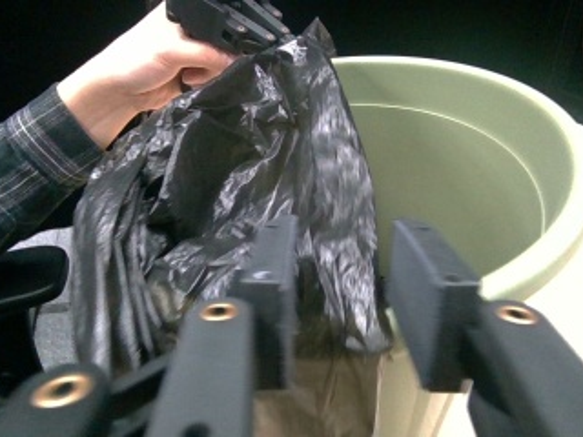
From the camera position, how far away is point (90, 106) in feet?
1.121

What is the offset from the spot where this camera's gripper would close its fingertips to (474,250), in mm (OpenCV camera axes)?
(101, 13, 128)

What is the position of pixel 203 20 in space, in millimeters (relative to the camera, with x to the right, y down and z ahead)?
(-64, -145, 290)

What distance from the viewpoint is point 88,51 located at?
3.412 ft

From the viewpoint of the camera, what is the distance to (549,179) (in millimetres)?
174

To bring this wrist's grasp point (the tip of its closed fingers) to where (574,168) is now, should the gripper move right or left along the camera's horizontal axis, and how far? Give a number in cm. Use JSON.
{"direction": "right", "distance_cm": 9.5}

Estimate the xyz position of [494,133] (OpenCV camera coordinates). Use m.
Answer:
(0.113, -0.047, 0.215)

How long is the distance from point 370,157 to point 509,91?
10.5cm

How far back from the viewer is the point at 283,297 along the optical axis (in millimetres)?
75

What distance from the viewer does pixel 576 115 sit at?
56.16 inches

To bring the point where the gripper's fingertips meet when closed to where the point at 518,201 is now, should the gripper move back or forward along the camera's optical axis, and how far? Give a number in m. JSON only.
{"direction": "forward", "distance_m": 0.090}

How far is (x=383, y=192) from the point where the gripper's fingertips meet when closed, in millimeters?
191

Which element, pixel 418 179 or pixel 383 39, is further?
pixel 383 39

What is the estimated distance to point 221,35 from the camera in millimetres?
295

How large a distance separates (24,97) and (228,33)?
3.370 feet

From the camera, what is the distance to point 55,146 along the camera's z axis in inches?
13.73

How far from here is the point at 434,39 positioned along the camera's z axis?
3.997 feet

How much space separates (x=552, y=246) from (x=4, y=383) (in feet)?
1.971

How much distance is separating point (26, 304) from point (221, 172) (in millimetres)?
355

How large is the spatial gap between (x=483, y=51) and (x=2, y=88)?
1.423m

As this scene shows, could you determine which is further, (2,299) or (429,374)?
(2,299)

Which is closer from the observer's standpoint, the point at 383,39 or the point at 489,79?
the point at 489,79

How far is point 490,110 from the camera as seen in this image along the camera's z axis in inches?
8.42

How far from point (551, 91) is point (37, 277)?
1.681 metres

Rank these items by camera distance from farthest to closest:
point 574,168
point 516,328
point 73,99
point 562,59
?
point 562,59 → point 73,99 → point 574,168 → point 516,328

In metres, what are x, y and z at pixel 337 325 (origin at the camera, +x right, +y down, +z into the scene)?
(0.012, 0.027, 0.100)

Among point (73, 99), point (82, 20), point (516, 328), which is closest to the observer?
point (516, 328)
